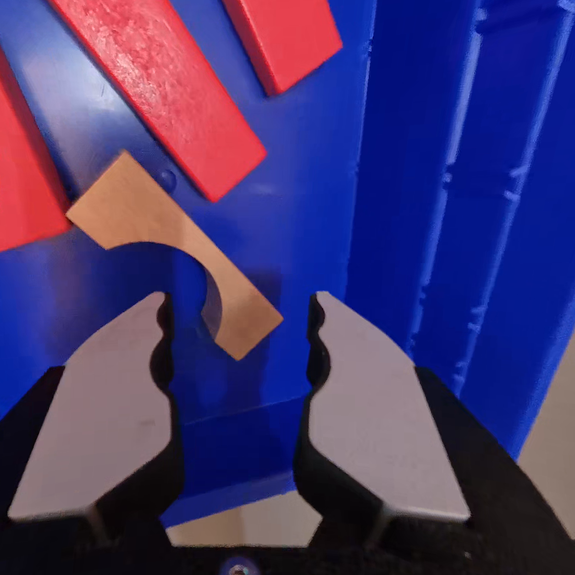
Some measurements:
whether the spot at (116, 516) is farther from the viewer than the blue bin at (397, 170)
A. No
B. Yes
A
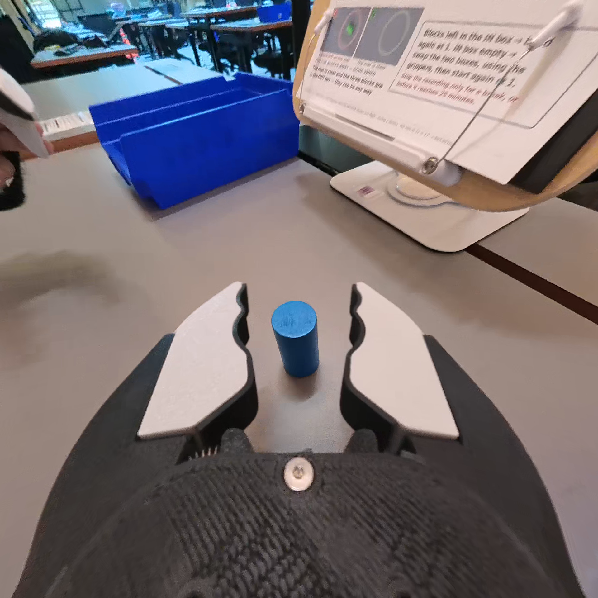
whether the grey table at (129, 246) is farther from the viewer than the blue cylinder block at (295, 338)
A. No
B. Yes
B
